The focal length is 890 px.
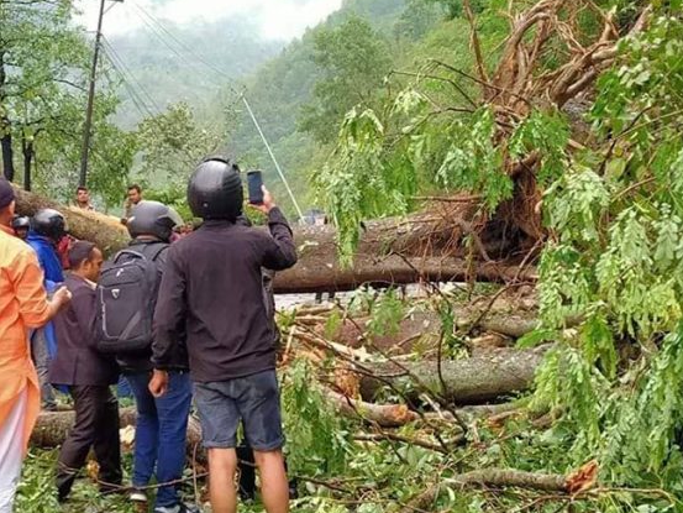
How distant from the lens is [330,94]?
191 ft

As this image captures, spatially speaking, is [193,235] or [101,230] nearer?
[193,235]

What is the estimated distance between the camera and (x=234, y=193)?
3674 millimetres

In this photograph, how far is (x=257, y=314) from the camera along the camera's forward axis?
144 inches

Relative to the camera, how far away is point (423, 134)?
140 inches

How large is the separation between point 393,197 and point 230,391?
1034 millimetres

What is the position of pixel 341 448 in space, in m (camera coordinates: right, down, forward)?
(0.00, 0.97, 4.50)

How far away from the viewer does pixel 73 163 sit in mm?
32694

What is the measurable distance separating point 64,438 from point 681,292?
3952mm

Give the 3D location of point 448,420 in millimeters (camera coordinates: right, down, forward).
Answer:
(621, 950, 5147)

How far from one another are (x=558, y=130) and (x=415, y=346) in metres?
3.81

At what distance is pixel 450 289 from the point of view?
294 inches

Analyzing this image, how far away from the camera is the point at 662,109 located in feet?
10.4

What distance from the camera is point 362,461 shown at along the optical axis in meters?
4.62

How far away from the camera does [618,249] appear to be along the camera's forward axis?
2.63 meters

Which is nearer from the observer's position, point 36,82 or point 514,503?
point 514,503

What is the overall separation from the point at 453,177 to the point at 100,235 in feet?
14.6

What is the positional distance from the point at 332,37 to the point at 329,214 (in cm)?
5600

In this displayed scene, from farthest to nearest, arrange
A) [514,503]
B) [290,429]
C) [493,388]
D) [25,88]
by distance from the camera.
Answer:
[25,88] → [493,388] → [290,429] → [514,503]

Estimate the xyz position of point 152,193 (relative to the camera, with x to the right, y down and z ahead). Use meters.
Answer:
(-4.59, -1.53, 21.78)

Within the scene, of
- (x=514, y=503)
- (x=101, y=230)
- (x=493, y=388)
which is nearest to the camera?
(x=514, y=503)

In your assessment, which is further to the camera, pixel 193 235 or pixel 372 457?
pixel 372 457

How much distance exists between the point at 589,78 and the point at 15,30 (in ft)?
94.6
